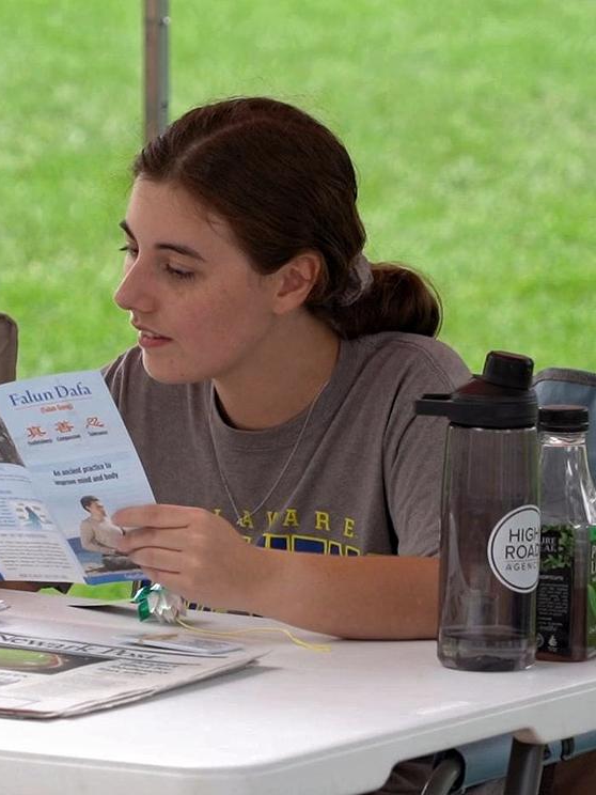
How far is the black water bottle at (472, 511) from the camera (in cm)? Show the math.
Endpoints: (490, 352), (518, 670)
Real size ≈ 26.8 cm
Size in the image = √((518 − 490)² + (670 − 352)²) = 319 px
Focal length ≈ 4530 px
Distance from the camera = focal length × real size / size in the image = 4530 × 26.8 / 319 = 380.6 cm
